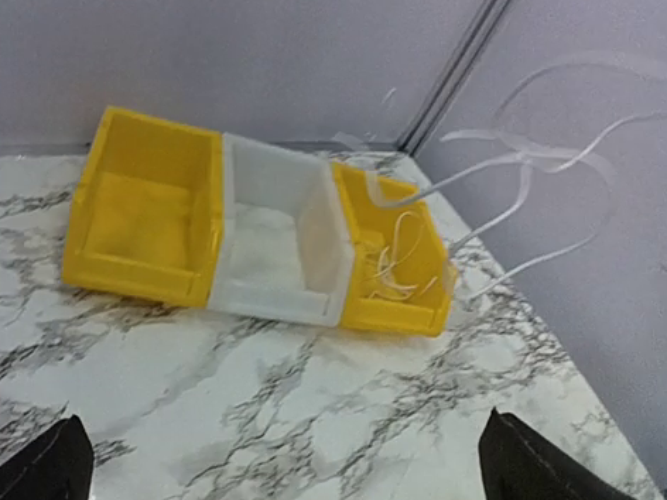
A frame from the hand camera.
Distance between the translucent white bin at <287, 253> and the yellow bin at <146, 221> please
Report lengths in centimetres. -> Approximately 15.0 cm.
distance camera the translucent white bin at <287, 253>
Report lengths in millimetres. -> Approximately 500 mm.
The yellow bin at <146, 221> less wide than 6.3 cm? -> No.
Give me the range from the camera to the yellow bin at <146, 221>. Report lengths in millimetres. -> Approximately 455 mm.
